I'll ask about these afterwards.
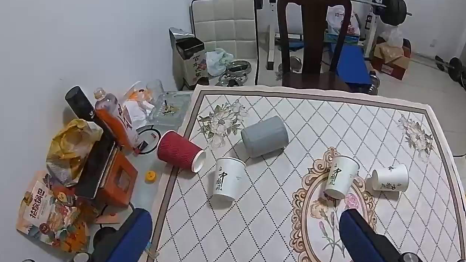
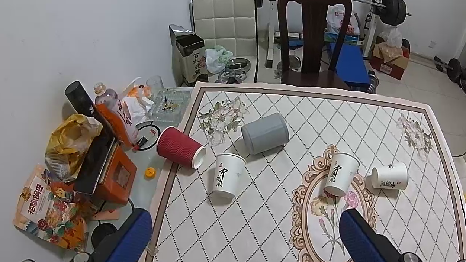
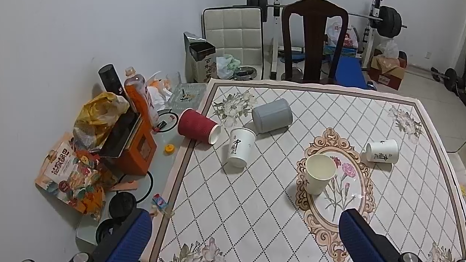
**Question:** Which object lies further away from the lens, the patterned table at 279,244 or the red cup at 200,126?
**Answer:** red cup

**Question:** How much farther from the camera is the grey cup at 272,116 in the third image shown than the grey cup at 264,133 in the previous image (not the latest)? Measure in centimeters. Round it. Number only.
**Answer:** 9

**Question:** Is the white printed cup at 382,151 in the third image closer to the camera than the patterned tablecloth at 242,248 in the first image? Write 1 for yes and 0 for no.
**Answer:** 0

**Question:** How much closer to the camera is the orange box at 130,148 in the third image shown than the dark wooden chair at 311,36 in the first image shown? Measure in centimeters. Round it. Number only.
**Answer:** 61

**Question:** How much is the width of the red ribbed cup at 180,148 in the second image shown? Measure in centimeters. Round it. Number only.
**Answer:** 8

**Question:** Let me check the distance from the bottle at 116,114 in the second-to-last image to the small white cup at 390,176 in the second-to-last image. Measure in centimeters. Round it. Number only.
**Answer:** 72

